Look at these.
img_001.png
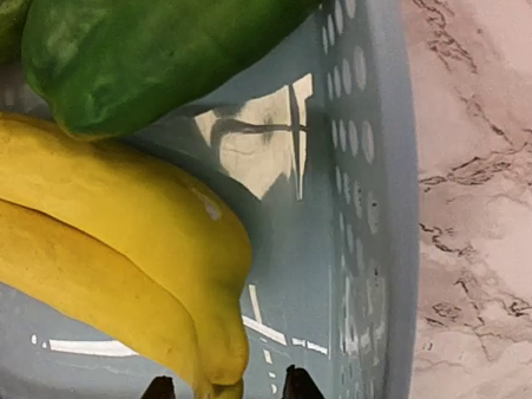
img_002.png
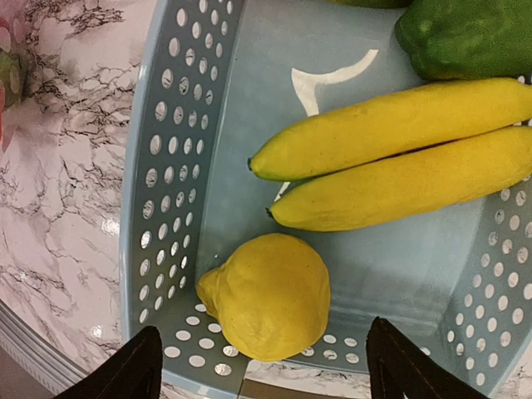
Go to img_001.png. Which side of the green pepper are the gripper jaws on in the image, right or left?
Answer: right
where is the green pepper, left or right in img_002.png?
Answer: right
